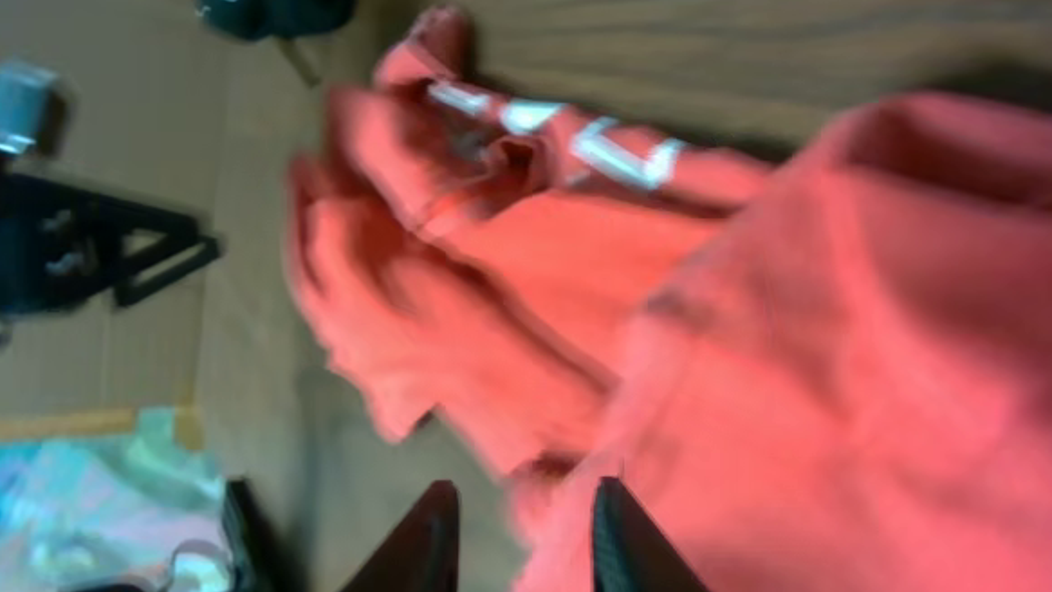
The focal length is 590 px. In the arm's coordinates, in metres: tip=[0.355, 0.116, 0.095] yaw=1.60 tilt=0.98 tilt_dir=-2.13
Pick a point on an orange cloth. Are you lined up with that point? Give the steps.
Orange cloth: pixel (839, 399)
Spot straight below the gripper: (801, 456)
Offset right in the image ≈ 0.009 m
Offset up in the image ≈ 0.015 m
Image right, in the arm's axes = (cos(yaw), sin(yaw)) = (cos(1.60), sin(1.60)) = (-0.029, 1.000)
Image up, in the arm's axes = (-sin(yaw), cos(yaw)) = (-1.000, -0.029)
Move = offset right × image right + offset up × image up = 0.009 × (-0.029, 1.000) + 0.015 × (-1.000, -0.029) = (-0.015, 0.009) m
New position = tip + move = (0.355, 0.116) + (-0.015, 0.009) = (0.340, 0.125) m
Distance to move = √((-0.015)² + 0.009²) = 0.017 m
Lined up (within 0.02 m)? 0.017 < 0.02, so yes
